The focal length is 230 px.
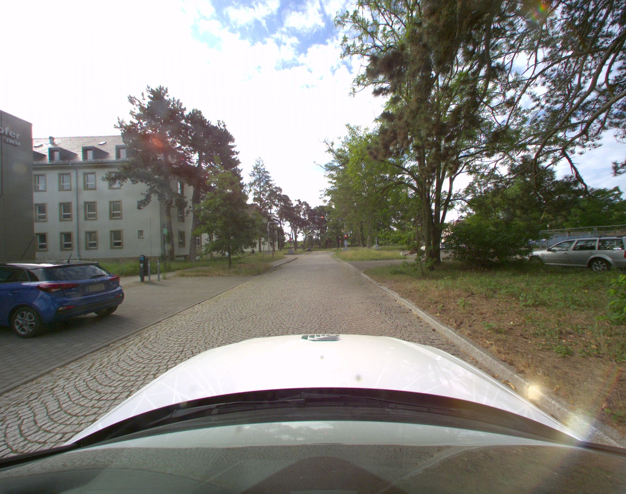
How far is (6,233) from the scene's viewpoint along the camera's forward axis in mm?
14048

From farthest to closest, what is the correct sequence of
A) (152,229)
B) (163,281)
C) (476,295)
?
(152,229), (163,281), (476,295)

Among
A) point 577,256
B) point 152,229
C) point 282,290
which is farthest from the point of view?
point 152,229

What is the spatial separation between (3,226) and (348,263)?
76.3 feet

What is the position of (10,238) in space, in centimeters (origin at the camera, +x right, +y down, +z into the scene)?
(-1854, -42, 1414)

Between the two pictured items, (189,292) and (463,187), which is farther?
(463,187)

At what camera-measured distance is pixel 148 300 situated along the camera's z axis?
790 cm

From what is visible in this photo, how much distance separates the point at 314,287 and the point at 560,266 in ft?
33.6

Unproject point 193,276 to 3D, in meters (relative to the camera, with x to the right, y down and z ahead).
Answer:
(-7.58, 1.88, 14.29)

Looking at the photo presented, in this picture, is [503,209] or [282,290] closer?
[282,290]

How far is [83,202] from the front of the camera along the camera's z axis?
27.5 m

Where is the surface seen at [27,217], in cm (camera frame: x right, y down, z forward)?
(-1874, -176, 1513)

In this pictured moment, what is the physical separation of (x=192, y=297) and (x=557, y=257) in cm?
1544

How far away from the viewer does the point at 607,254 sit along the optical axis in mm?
8752

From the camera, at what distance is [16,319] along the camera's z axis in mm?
4708

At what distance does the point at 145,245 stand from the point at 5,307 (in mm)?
26586

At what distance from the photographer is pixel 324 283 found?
387 inches

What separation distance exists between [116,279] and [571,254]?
16.4m

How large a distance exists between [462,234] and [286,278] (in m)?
8.37

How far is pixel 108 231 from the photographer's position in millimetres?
27465

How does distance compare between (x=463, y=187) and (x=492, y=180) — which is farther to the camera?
(x=463, y=187)

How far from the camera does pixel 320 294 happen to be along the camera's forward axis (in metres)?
7.56

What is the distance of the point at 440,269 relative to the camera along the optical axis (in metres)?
11.1
